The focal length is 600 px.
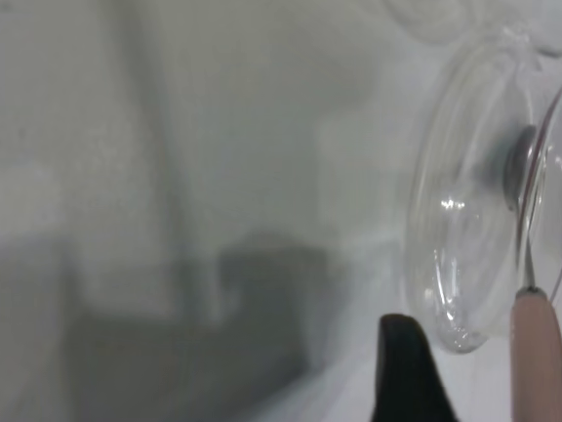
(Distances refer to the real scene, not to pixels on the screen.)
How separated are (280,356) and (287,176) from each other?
0.039m

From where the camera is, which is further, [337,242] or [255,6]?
[337,242]

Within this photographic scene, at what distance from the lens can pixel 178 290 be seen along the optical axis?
0.099 m

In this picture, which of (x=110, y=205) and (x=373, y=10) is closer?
(x=110, y=205)

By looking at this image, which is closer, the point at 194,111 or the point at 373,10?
the point at 194,111

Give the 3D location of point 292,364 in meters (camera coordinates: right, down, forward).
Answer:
(0.002, 0.034, 0.131)

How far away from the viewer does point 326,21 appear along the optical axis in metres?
0.116

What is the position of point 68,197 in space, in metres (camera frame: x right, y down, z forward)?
(-0.028, -0.002, 0.080)

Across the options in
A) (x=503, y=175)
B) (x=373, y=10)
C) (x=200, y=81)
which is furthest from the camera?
(x=503, y=175)

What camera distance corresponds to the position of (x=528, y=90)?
0.210 metres

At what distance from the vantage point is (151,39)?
86mm

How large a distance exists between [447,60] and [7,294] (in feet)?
0.406

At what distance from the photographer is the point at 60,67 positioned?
7.6 centimetres

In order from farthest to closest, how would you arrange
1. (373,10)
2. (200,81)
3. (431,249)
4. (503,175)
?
(503,175) > (431,249) > (373,10) > (200,81)

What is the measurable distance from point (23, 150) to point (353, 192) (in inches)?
3.08

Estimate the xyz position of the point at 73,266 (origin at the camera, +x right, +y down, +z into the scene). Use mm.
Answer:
(-28, 8, 83)

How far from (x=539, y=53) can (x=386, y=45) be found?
0.338ft

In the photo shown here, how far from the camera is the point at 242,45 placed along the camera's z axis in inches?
3.94

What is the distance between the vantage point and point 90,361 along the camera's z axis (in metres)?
0.088

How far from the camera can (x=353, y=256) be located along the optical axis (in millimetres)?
142

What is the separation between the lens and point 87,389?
0.290 feet
